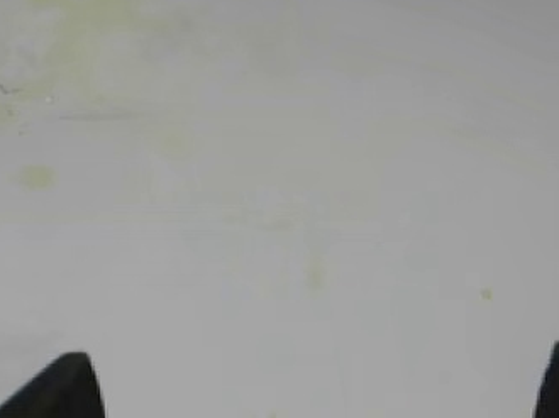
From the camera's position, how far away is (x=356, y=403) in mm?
337

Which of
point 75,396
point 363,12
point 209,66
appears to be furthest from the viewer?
point 363,12

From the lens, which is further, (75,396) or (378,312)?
(378,312)

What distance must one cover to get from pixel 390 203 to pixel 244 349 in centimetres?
11.2

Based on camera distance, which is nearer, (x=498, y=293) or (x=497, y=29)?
(x=498, y=293)

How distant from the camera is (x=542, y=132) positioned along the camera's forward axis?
0.457 m

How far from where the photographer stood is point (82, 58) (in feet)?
1.493

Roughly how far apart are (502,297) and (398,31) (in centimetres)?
19.4

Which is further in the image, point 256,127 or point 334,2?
point 334,2

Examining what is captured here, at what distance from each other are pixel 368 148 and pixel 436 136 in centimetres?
4.0

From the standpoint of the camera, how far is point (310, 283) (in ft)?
1.229

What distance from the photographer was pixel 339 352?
0.353 meters

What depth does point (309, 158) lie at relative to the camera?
0.425 m

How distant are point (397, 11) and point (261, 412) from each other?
28.7 cm

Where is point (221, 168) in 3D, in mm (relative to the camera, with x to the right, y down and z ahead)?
(-29, -20, 414)

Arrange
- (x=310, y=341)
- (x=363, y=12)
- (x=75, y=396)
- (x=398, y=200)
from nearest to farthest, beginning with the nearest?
(x=75, y=396)
(x=310, y=341)
(x=398, y=200)
(x=363, y=12)

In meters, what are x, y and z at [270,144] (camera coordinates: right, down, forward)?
(-0.005, -0.033, 0.428)

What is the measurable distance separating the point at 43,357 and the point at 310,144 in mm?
172

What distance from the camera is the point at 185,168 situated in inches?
16.19

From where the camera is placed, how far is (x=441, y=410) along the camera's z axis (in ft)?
1.113

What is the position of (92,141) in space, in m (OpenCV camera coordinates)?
(-0.091, -0.033, 0.416)

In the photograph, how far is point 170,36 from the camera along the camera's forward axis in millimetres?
476

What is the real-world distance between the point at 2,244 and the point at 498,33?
31.7cm
